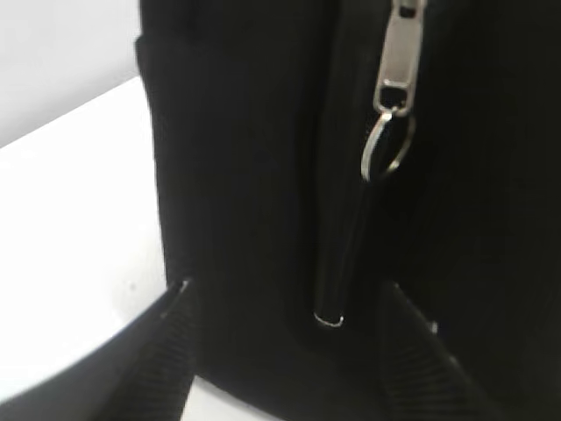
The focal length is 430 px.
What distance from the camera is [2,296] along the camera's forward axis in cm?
21.1

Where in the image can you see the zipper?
(394, 88)

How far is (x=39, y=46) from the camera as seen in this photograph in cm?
34.7

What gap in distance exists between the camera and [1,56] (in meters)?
0.329

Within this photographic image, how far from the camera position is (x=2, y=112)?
1.125 feet
